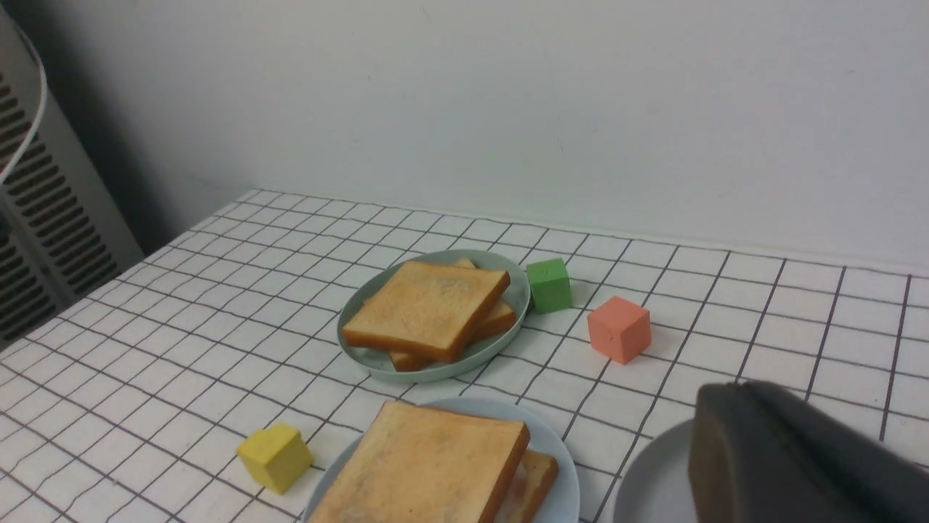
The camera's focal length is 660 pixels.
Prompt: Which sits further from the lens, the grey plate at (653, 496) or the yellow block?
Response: the yellow block

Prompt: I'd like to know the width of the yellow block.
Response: 4.9 centimetres

